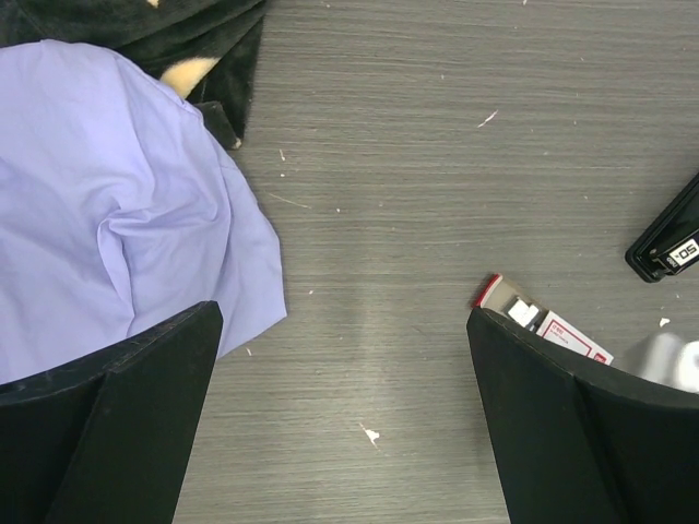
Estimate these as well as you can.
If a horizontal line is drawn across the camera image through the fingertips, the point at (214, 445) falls below it.
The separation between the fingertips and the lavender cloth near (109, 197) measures 218 mm.
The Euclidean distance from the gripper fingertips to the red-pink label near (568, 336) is 289 mm.
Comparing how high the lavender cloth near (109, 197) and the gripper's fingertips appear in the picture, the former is higher.
